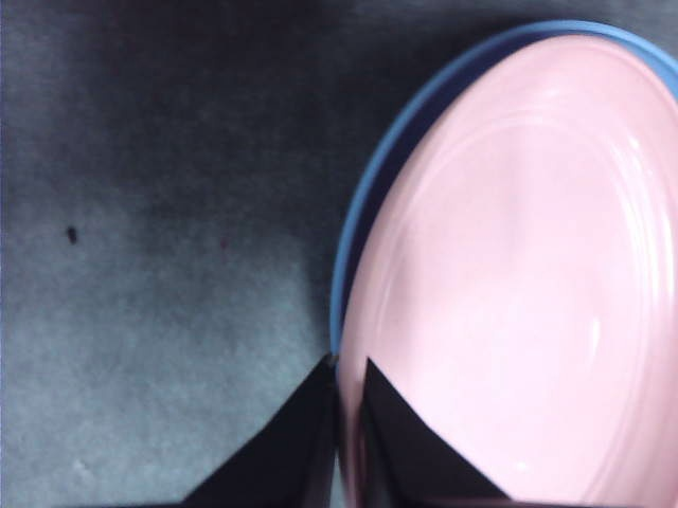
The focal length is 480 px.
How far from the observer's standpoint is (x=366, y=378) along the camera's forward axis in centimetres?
10.5

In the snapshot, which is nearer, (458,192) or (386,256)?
(386,256)

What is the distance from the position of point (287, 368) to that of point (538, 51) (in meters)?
0.130

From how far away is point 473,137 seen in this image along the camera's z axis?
0.463ft

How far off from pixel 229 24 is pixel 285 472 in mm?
136

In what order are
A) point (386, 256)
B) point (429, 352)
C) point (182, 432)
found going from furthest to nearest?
point (182, 432)
point (429, 352)
point (386, 256)

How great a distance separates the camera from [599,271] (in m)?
0.179

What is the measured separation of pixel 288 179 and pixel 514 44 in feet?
0.353

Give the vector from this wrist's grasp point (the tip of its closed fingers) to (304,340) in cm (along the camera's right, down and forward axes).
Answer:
(-1.6, 0.1, 5.0)

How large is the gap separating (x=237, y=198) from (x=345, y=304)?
0.173ft

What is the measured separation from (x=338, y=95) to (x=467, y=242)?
7.0 centimetres

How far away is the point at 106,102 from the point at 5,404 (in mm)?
95

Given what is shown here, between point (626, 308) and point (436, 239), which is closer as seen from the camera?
point (436, 239)

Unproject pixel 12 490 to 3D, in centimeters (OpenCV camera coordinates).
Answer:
(-10.2, 7.2, 14.5)

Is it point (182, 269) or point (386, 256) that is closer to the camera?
point (386, 256)

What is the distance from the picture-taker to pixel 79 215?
144mm

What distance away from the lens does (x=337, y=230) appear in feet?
0.570

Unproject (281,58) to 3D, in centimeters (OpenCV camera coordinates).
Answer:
(-2.2, -6.5, 16.0)

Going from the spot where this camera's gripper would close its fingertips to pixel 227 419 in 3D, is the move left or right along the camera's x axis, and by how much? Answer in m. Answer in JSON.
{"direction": "left", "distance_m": 0.042}

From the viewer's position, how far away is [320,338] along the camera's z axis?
0.176 meters

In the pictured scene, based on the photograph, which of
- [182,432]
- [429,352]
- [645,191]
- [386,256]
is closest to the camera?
[386,256]

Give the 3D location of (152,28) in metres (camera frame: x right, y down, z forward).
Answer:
(-0.059, -0.068, 0.146)

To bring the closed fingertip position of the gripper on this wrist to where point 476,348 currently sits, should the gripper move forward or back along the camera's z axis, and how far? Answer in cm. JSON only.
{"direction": "forward", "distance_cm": 2.4}

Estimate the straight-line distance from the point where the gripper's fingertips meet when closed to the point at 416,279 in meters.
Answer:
0.033

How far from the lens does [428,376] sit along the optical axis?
139 mm

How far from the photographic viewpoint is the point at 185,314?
0.518 feet

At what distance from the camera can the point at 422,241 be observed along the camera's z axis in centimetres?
13.7
